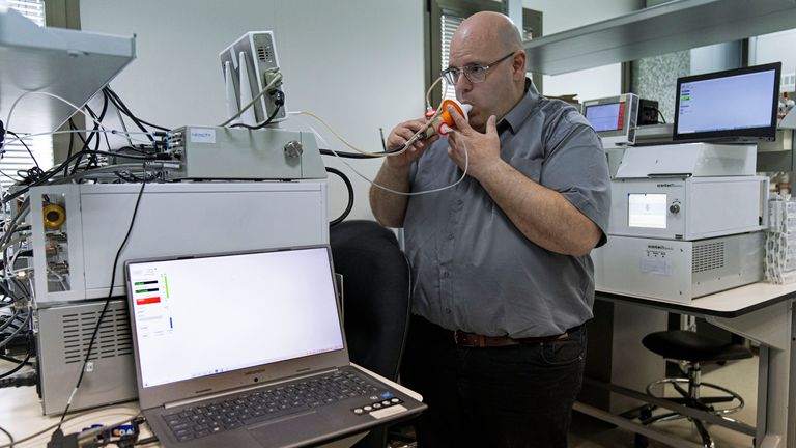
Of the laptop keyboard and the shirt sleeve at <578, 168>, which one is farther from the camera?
shirt sleeve

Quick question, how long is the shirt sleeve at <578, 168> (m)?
0.26

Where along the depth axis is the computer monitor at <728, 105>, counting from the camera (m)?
2.06

